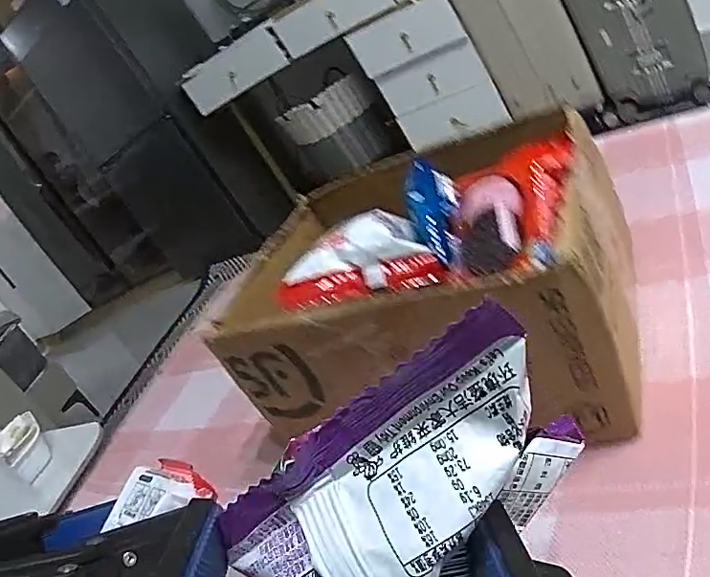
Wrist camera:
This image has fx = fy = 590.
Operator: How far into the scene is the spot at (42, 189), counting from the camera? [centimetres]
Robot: 299.3 cm
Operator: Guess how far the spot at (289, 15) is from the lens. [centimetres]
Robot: 210.7 cm
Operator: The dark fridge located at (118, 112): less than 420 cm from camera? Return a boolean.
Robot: true
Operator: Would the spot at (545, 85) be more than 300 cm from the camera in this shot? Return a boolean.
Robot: false
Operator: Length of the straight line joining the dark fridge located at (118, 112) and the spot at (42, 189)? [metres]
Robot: 0.881 m
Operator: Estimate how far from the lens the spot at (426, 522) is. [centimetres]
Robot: 10.3 cm
